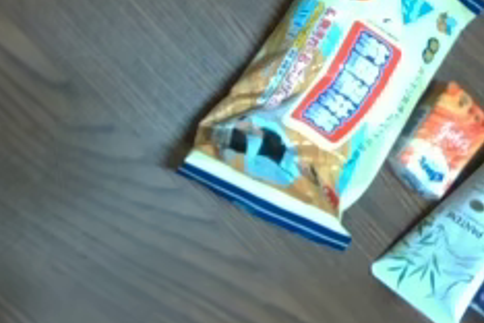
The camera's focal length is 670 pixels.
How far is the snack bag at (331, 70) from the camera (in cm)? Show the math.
True span ≈ 11.2 cm
Opposite edges: (270, 35), (407, 115)
Apparent span = √((407 − 270)² + (115 − 35)²) = 159 px
Distance = focal length × true span ÷ apparent span = 670 × 11.2 ÷ 159 = 47.2 cm
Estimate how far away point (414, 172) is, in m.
0.49
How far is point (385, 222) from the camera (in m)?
0.51
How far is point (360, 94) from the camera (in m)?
0.46
